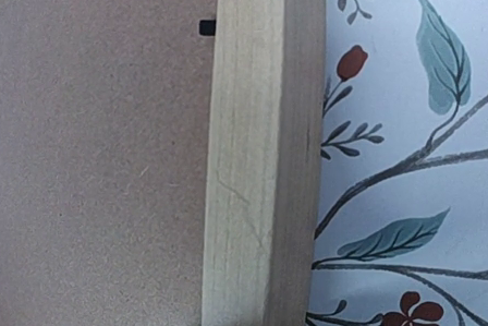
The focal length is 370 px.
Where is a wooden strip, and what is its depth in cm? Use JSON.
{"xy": [271, 15], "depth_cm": 7.9}
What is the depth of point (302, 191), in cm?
8.8
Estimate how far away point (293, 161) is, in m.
0.08
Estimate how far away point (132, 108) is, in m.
0.12
